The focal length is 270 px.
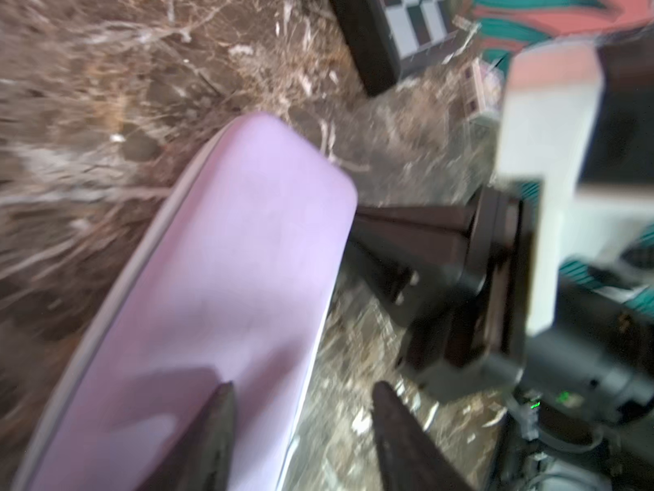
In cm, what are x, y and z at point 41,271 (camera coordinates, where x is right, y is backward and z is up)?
(-10.5, -9.1, -0.9)

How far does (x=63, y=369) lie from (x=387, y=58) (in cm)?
25.4

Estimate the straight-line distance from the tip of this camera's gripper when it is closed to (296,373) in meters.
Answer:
0.019

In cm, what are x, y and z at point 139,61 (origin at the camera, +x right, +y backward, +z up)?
(-8.8, -11.8, 8.1)

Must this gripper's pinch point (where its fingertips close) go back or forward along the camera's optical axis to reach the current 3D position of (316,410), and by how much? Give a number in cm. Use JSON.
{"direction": "forward", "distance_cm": 7.4}

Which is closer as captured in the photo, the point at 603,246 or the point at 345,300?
the point at 603,246

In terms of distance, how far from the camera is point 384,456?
0.088 meters

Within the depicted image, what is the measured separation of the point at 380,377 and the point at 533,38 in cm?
54.7

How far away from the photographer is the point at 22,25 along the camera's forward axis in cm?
9.1

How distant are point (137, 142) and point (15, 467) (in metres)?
0.119

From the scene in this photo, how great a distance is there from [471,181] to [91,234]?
0.387 metres

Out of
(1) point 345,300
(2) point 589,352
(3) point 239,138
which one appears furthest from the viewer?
(1) point 345,300

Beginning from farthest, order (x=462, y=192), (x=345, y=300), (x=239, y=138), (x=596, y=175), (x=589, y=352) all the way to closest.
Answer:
1. (x=462, y=192)
2. (x=345, y=300)
3. (x=589, y=352)
4. (x=239, y=138)
5. (x=596, y=175)

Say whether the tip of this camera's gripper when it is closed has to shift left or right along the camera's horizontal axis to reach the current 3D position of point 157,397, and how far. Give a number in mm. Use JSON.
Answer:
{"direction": "left", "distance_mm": 43}

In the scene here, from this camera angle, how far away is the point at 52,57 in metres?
0.096

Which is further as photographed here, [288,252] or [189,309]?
[288,252]

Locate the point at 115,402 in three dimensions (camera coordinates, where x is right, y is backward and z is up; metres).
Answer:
(-0.061, -0.075, -0.043)

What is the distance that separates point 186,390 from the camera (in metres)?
0.087

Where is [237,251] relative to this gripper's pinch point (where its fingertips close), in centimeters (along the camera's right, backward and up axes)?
(-2.5, -0.6, 4.6)

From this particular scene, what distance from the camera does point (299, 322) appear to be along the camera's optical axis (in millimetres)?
117

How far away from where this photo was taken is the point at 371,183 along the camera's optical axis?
0.746 ft

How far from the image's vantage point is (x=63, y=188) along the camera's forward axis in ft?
0.316

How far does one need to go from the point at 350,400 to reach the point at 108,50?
22.5cm

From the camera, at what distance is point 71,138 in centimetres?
9.9

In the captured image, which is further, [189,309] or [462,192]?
[462,192]

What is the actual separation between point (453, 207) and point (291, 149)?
92 millimetres

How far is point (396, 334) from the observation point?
0.231 meters
